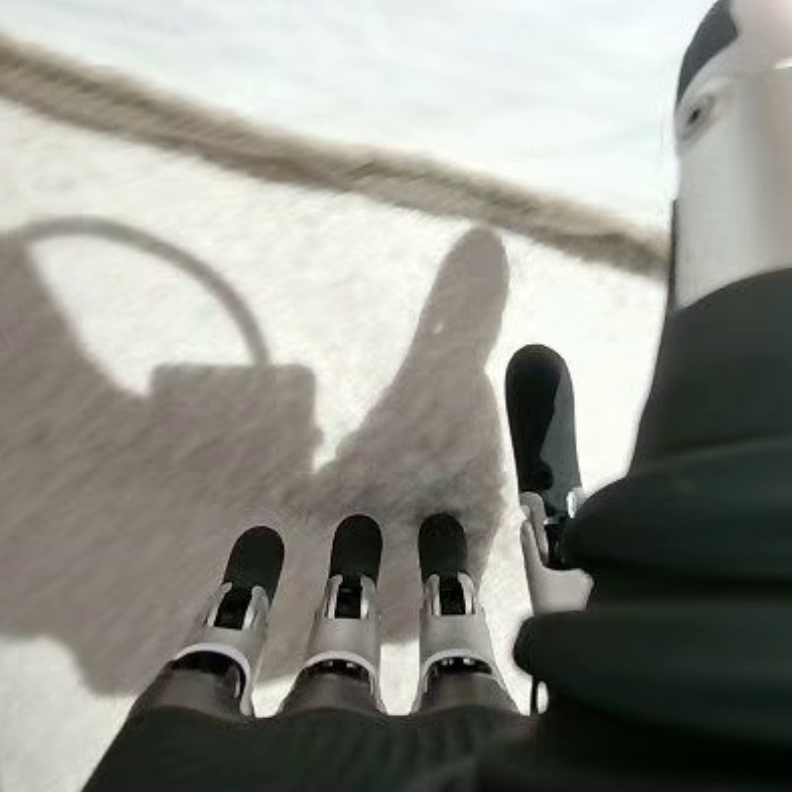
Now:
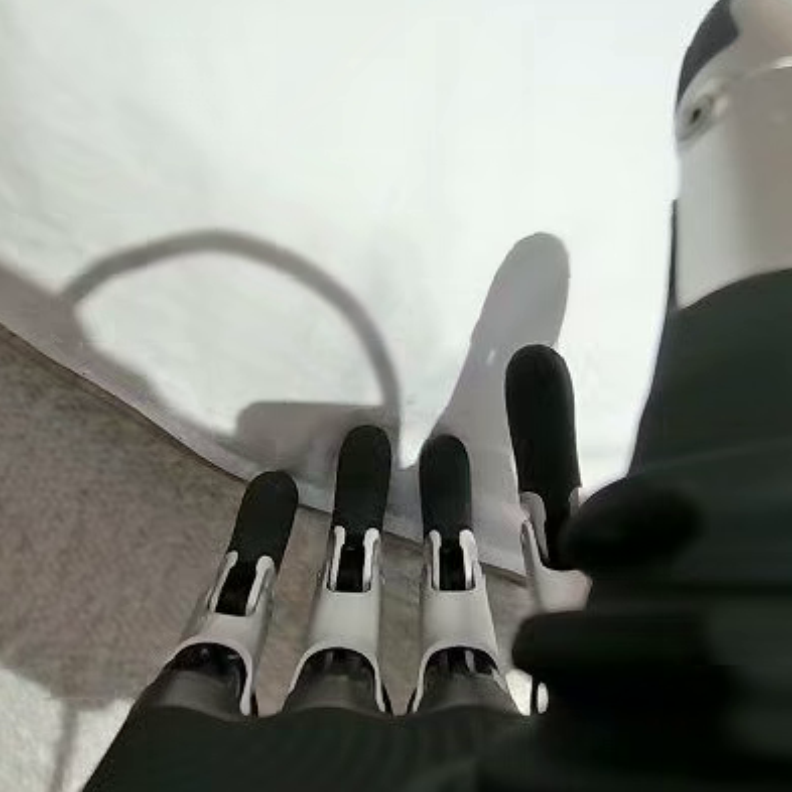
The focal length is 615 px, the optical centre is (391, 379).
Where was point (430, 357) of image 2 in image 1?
[593, 127]
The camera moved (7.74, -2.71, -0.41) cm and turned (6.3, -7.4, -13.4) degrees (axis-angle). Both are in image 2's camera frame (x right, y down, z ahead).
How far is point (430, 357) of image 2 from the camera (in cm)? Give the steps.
Match in image 1: (593, 127)
Lens distortion: small
Without the rotation = (593, 127) rotated by (-6.3, 7.4, 13.4) degrees = (724, 254)
Shift in x = 724 - 430 = 294 px
Pixels from centre = 724 - 391 = 333 px
Depth = (focal length × move right - pixels from centre × move ahead) / shift = (615 × 7.74 - 333 × (-0.41)) / 294 = (4760.1 - (-136.53)) / 294 = 4896.63 / 294 = 16.7 cm
